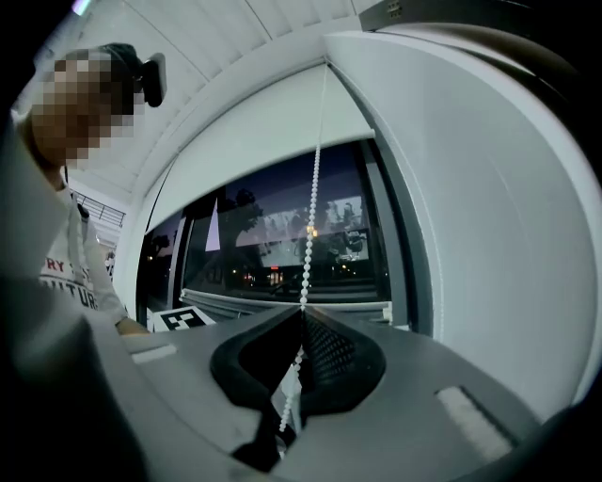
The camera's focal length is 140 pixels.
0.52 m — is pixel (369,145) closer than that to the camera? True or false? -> true
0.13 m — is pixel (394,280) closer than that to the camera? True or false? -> false
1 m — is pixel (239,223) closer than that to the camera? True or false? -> true
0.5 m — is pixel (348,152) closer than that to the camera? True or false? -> true
